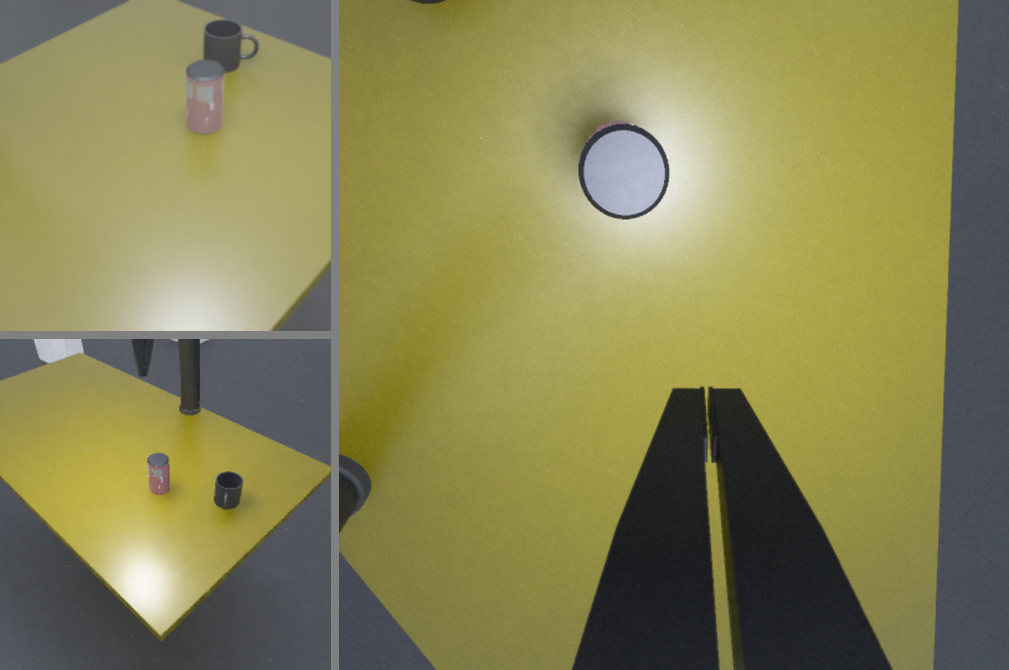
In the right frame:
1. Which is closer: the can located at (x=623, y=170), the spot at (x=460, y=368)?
can located at (x=623, y=170)
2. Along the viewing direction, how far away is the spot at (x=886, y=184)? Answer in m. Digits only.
0.493
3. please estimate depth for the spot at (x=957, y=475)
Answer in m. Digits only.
1.580
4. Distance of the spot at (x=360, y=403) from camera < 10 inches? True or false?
false
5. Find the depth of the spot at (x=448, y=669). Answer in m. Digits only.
0.731
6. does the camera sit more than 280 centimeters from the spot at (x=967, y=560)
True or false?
false
